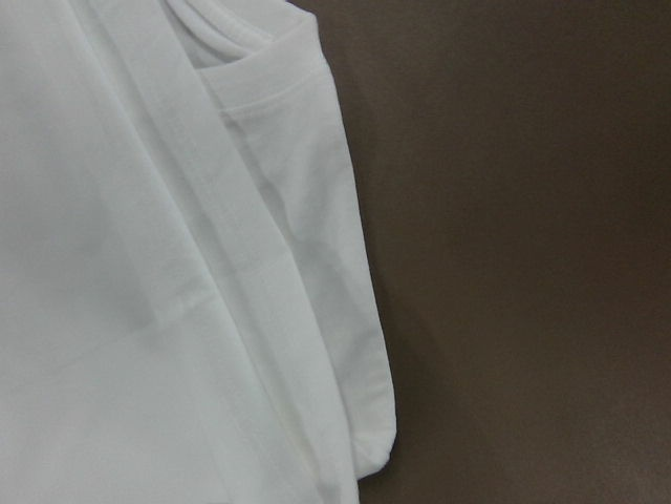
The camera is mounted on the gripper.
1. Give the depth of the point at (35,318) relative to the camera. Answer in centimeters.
Roughly 23.9 centimeters
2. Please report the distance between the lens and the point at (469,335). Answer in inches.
Roughly 8.6 inches
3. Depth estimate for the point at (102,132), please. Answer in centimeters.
Roughly 23.3 centimeters
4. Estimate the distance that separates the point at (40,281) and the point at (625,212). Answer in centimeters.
Roughly 27.5 centimeters
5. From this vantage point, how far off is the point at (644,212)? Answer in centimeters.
Roughly 21.0 centimeters
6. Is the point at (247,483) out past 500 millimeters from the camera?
No
